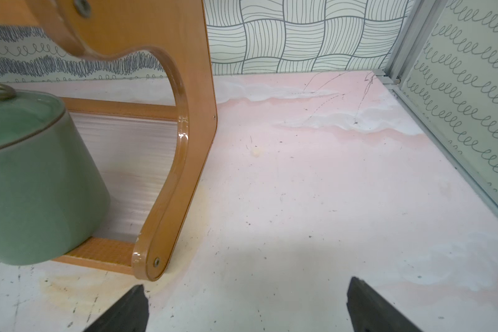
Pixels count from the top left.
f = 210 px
To be in line with the green canister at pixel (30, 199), the fingertips should slide one hundred twenty-three millimetres to the left.
Measured along the approach axis, the fingertips are short of the green canister by thirty-six millimetres.
To line up on the green canister, the camera view shows the gripper should go up.
